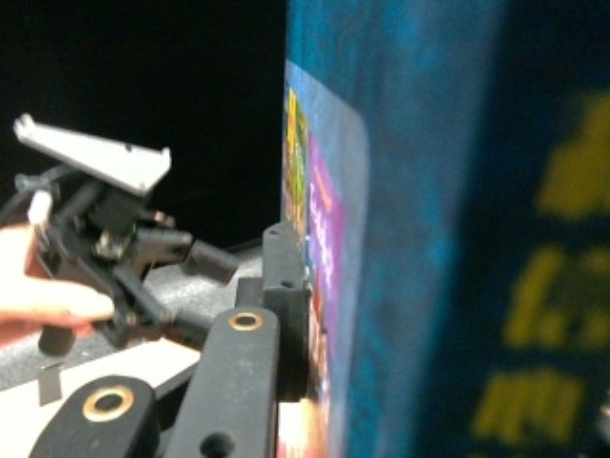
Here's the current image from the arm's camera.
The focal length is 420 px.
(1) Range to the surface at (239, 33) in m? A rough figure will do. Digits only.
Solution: 1.2
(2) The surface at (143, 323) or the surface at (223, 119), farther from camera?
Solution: surface at (223, 119)
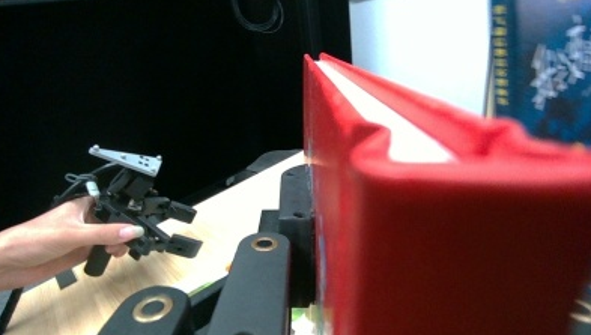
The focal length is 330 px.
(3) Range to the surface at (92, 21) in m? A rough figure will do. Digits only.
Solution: 1.1
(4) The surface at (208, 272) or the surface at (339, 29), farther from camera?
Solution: surface at (339, 29)
